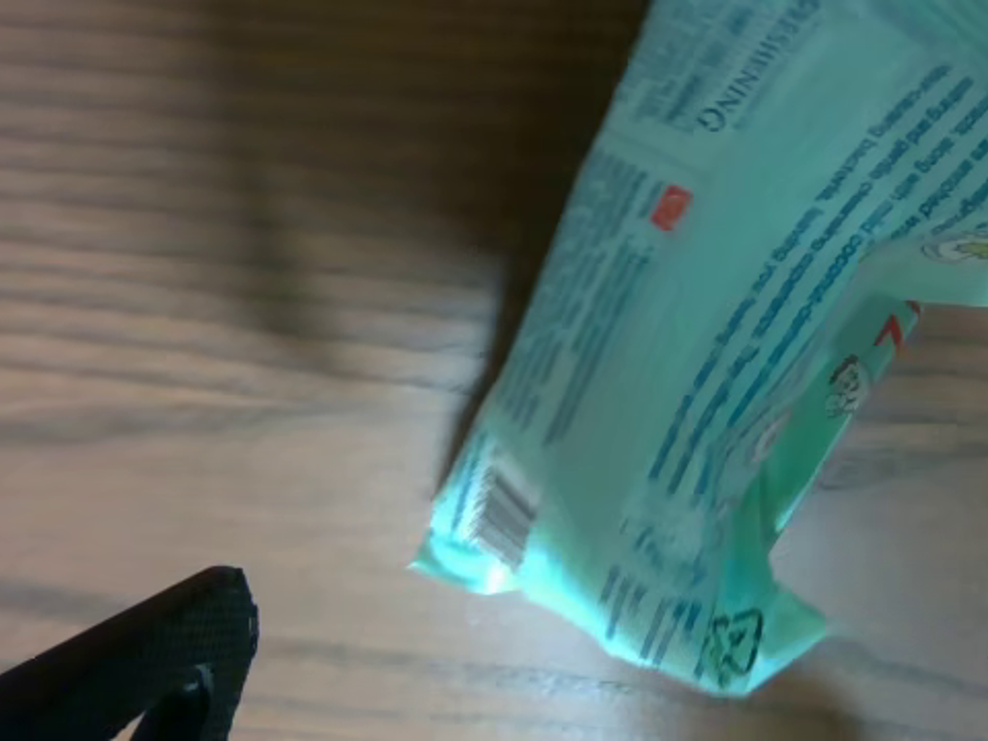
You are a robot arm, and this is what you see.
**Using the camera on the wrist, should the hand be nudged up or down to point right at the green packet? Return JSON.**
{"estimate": "up"}

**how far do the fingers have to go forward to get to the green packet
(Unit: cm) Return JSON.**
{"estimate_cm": 0.6}

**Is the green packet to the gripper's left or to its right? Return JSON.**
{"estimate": "right"}

